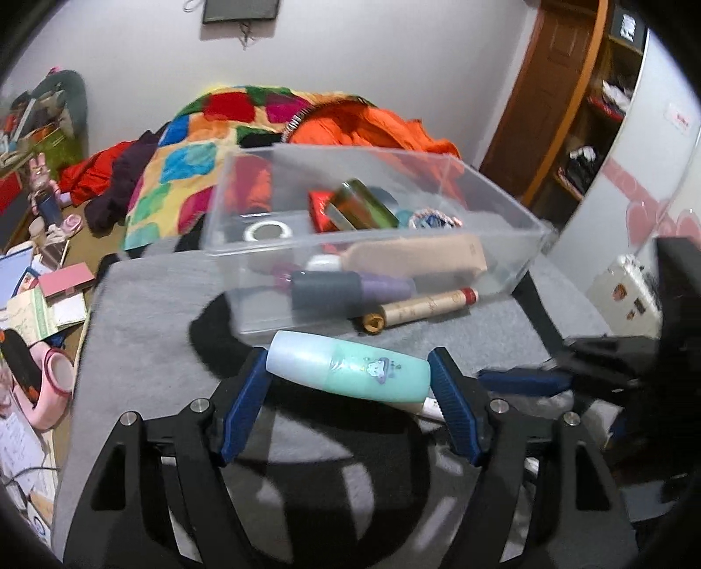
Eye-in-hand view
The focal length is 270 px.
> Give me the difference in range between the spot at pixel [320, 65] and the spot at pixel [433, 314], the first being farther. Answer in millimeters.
approx. 1020 mm
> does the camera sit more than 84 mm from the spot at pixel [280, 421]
yes
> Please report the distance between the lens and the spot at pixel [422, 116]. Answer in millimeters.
approx. 1702 mm
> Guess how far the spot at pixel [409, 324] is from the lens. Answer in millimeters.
approx. 189 mm
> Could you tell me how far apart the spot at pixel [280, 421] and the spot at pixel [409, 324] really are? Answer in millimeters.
approx. 110 mm
